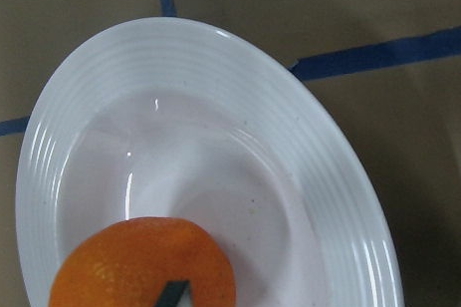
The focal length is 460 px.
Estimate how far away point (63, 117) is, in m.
0.234
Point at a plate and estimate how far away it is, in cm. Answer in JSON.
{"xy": [166, 118], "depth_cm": 21.4}
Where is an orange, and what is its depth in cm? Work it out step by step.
Position in the image: (107, 287)
Opposite edges: (51, 288), (234, 288)
Size in the image = 234 − 51 = 183 px
Real size ≈ 7.5 cm
Depth = focal length × real size ÷ size in the image = 460 × 7.5 ÷ 183 = 18.9 cm
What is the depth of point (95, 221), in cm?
25.1
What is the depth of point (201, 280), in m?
0.191
